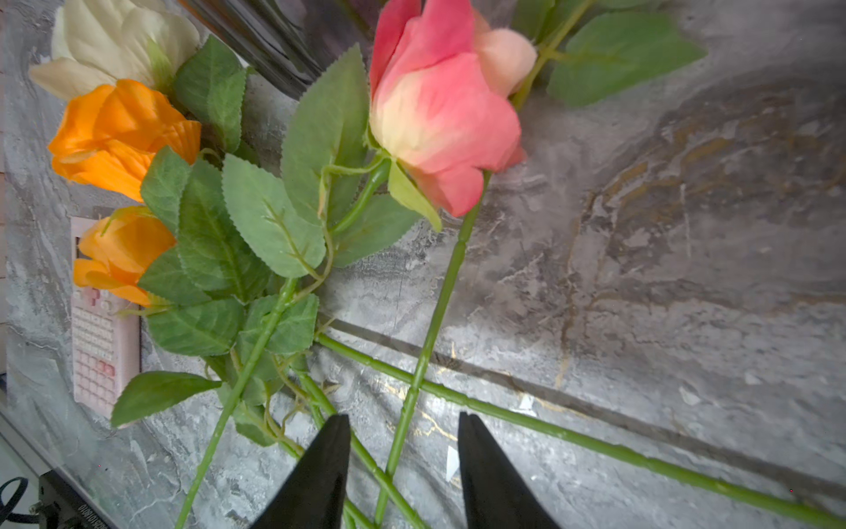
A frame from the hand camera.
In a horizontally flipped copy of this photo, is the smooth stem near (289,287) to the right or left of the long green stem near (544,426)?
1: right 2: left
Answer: 1
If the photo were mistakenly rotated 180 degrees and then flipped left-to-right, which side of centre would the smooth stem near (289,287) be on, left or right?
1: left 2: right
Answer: 1
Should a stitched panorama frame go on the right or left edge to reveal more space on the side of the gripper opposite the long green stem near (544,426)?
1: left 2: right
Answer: 1
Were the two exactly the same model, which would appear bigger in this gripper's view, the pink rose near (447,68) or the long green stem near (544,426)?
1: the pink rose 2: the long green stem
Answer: 1
